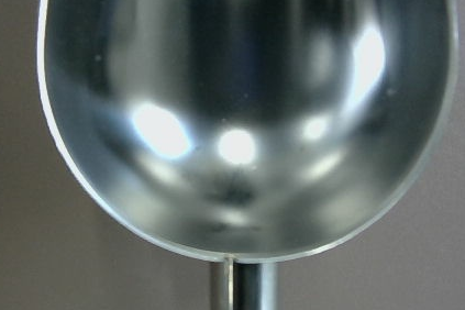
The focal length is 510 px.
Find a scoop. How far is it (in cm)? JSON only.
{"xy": [246, 64], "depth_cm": 13.6}
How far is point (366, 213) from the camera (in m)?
0.13
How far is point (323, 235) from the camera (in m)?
0.13
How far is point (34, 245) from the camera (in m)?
0.22
